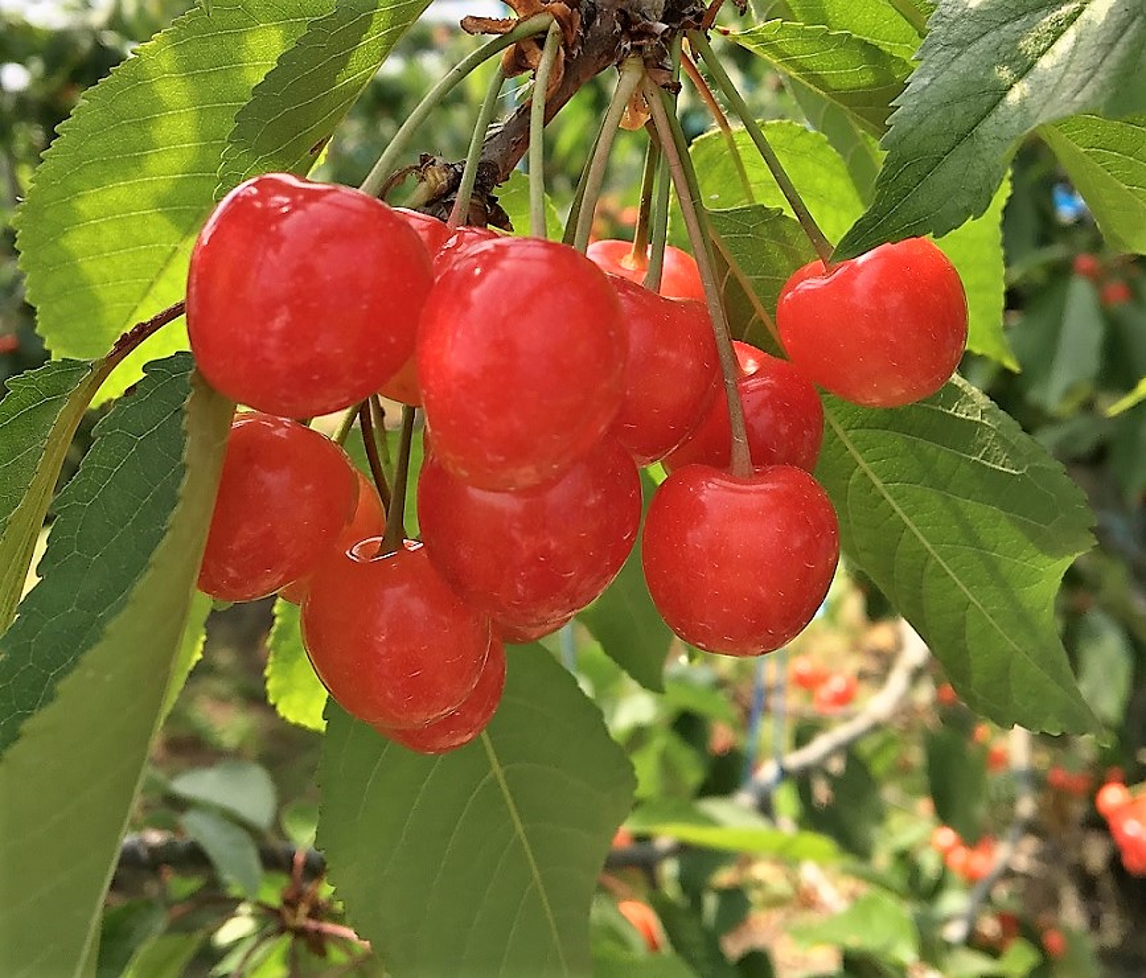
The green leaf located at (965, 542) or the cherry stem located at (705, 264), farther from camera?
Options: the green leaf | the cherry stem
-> the green leaf
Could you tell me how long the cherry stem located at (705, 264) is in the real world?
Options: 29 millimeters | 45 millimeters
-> 45 millimeters
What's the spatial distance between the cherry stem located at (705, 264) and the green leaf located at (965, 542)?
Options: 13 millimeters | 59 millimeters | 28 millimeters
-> 59 millimeters
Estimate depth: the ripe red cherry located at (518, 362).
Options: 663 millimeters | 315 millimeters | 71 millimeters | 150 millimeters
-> 150 millimeters
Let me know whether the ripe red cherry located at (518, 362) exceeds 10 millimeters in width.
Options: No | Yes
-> Yes
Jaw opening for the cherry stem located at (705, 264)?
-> 2 millimeters
